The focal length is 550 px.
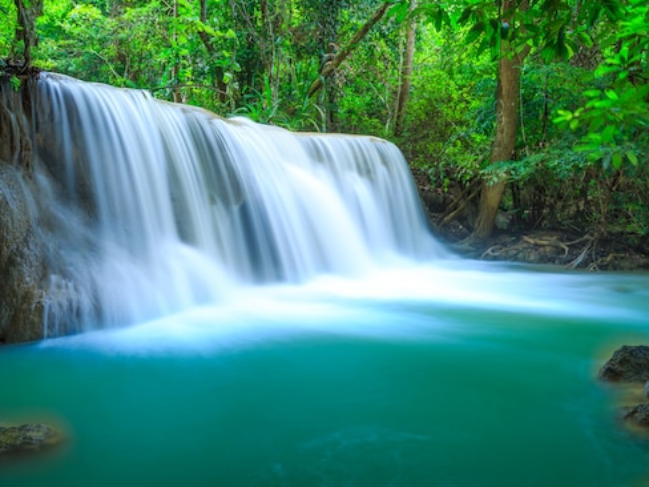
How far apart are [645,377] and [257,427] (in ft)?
7.05

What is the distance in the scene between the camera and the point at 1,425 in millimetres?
2530

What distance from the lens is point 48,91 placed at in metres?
4.90

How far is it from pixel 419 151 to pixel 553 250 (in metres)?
4.44

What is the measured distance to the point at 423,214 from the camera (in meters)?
10.8

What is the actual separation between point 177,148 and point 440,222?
21.0 ft

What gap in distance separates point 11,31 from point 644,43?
8.10 metres

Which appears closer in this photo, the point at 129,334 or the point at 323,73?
the point at 129,334

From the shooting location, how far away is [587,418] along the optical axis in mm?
2674

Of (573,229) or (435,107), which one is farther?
(435,107)

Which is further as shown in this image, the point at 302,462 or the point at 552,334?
the point at 552,334

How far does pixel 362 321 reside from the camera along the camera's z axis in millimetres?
4870

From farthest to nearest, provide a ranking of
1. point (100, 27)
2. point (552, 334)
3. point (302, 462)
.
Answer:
point (100, 27) → point (552, 334) → point (302, 462)

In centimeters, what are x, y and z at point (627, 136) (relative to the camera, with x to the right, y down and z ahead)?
(392, -139, 721)

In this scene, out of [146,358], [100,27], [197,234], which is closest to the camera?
[146,358]

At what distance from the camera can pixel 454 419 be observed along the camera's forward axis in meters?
2.67

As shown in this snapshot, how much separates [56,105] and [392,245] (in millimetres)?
6067

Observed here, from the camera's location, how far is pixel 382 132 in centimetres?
1370

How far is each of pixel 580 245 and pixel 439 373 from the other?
710 cm

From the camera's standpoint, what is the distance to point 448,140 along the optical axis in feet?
38.3

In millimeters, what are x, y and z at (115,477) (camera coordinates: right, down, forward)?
(-806, 897, 2114)

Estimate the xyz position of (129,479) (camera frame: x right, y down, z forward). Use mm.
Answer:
(-744, 901, 2100)

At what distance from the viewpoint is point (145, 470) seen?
2.17 m
